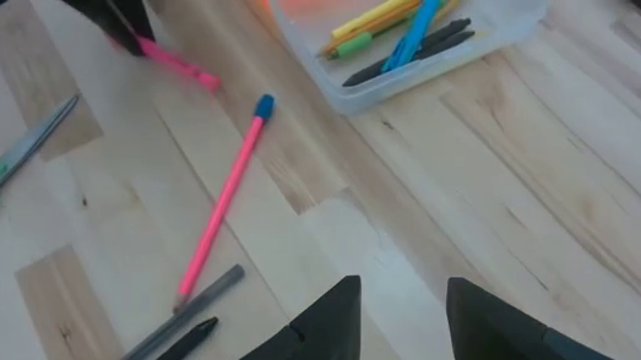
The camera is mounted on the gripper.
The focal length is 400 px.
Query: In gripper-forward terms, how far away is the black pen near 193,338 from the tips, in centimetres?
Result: roughly 11.2 centimetres
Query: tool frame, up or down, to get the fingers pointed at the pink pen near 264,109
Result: up
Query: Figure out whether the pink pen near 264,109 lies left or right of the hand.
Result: left
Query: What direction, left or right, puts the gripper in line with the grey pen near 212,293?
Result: left
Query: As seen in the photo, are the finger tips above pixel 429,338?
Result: yes
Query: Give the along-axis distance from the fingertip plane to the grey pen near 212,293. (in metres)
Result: roughly 0.135 metres
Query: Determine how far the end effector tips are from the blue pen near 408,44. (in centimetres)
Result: roughly 27.4 centimetres
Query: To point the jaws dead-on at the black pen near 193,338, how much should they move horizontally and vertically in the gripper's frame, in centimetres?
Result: left 12.1 centimetres; down 9.9 centimetres
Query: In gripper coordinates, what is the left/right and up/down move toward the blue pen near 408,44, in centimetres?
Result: right 2.2 centimetres; up 7.8 centimetres
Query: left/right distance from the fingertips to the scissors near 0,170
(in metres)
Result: left 0.279 metres
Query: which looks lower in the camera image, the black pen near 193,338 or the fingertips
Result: the black pen near 193,338
